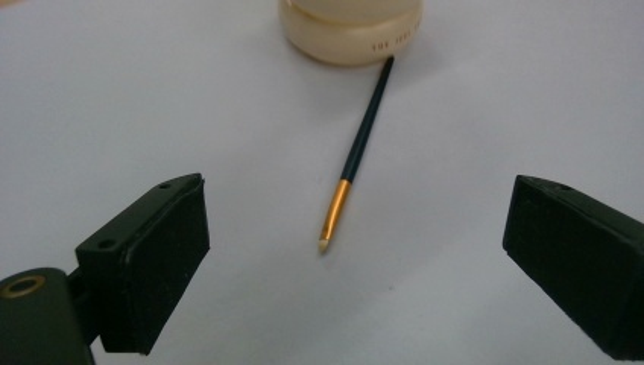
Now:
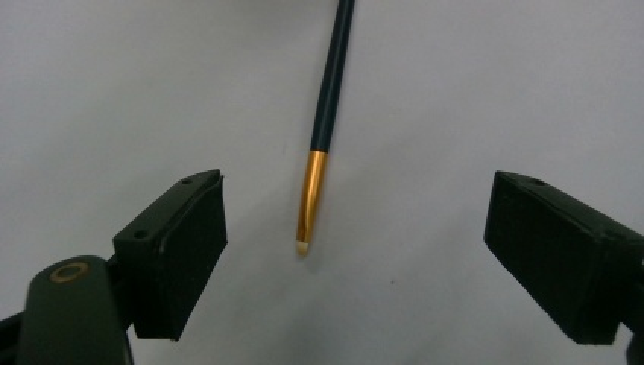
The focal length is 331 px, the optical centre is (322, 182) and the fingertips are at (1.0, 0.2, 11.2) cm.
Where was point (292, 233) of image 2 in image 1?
[316, 235]
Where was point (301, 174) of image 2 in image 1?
[329, 199]
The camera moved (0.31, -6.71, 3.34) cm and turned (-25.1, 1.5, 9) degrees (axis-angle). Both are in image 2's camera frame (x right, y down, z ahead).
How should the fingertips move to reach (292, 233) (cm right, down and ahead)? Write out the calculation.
Match in image 1: (316, 235)
Lens distortion: small
Without the rotation = (316, 235) rotated by (25.1, -1.5, -9) degrees = (304, 89)
Shift in y = 89 - 233 = -144 px
Pixels from centre = 89 - 182 = -93 px
Depth = (focal length · move down - pixels from centre · move ahead) / shift = (331 · (-6.71) - (-93) · 3.34) / (-144) = (-2221.01 - (-310.62)) / (-144) = -1910.39 / (-144) = 13.3 cm
Right of the camera = (x - centre x) · depth / focal length = (292 - 322) · 13.3 / 331 = -1.2 cm
Down from the camera = (y - centre y) · depth / focal length = (233 - 182) · 13.3 / 331 = 2.0 cm
Offset = (right, down, depth) - fingertips = (-1.2, 2.0, 13.3) - (1.0, 0.2, 11.2) = (-2.2, 1.8, 2.1) cm
If I closed now, would that point be between the fingertips? no
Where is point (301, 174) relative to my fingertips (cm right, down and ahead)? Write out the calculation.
Match in image 1: (329, 199)
Lens distortion: small
Without the rotation = (329, 199) rotated by (25.1, -1.5, -9) degrees = (311, 47)
Shift in y = 47 - 174 = -127 px
Pixels from centre = 47 - 182 = -135 px
Depth = (focal length · move down - pixels from centre · move ahead) / shift = (331 · (-6.71) - (-135) · 3.34) / (-127) = (-2221.01 - (-450.9)) / (-127) = -1770.11 / (-127) = 13.9 cm
Right of the camera = (x - centre x) · depth / focal length = (301 - 322) · 13.9 / 331 = -0.9 cm
Down from the camera = (y - centre y) · depth / focal length = (174 - 182) · 13.9 / 331 = -0.3 cm
Offset = (right, down, depth) - fingertips = (-0.9, -0.3, 13.9) - (1.0, 0.2, 11.2) = (-1.9, -0.5, 2.7) cm
If I closed now, would that point be between the fingertips? no
